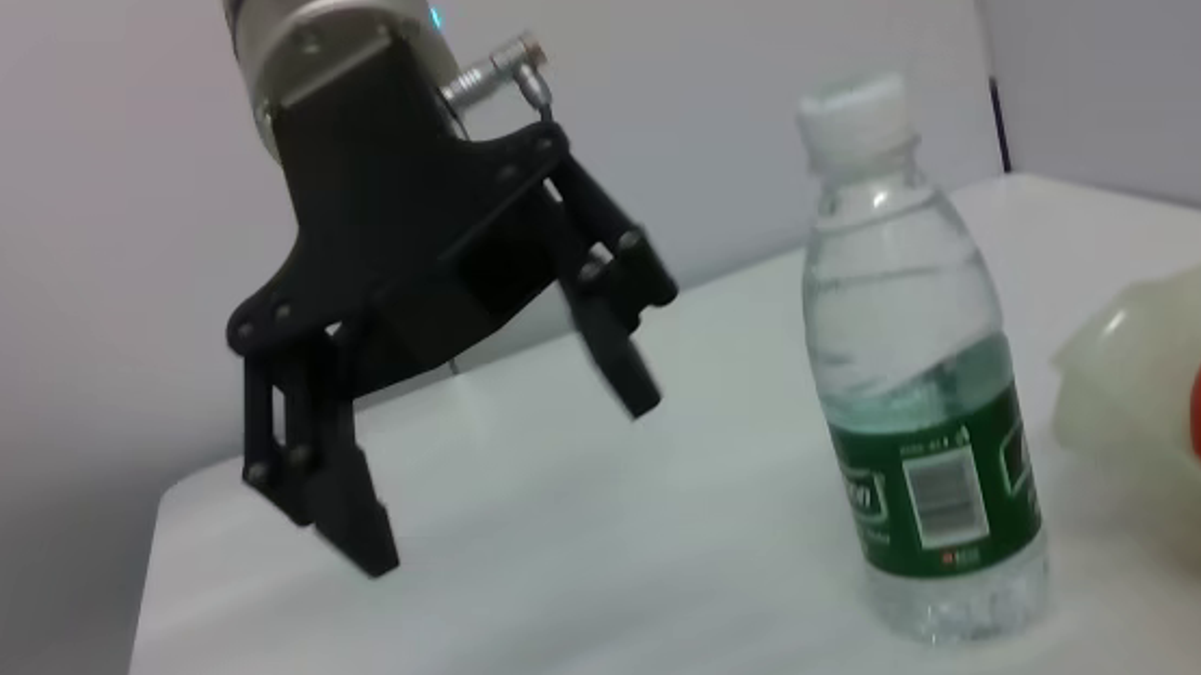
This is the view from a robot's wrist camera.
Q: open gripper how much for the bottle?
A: Approximately 5.8 centimetres.
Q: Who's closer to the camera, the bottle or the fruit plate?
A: The bottle is the nearer one.
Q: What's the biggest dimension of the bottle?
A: About 17.5 centimetres.
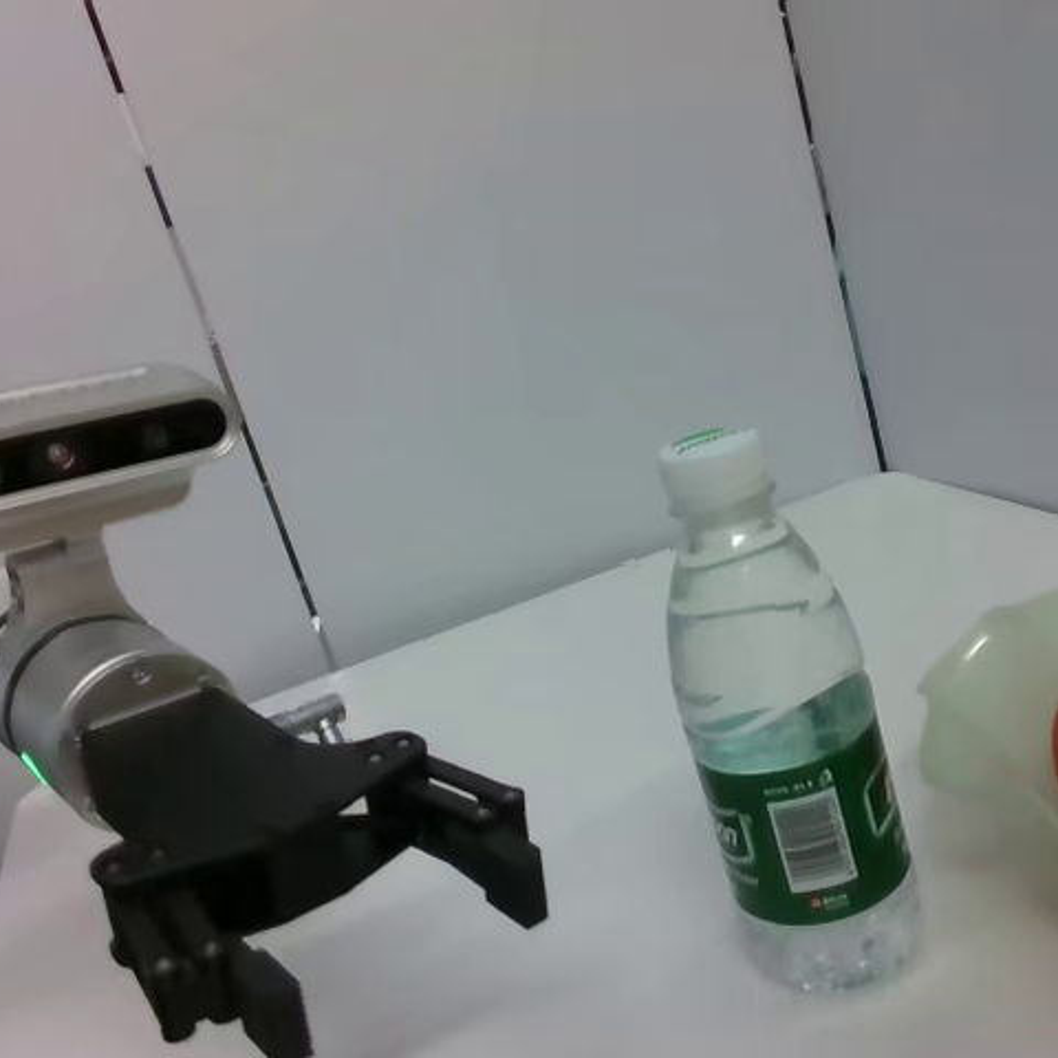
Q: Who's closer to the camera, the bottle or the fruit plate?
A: The bottle is the nearer one.
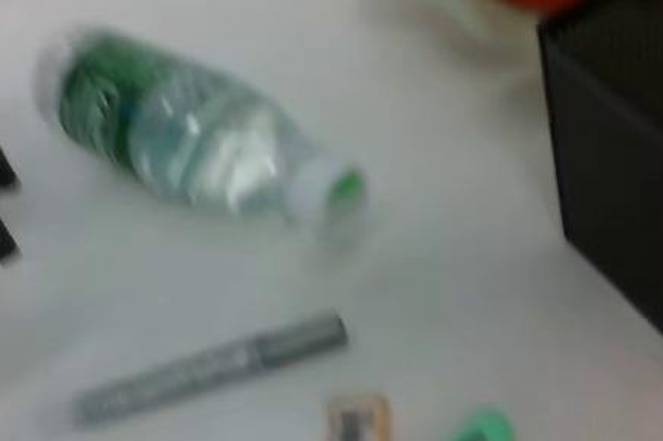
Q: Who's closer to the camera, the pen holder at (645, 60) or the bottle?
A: The pen holder is the nearer one.
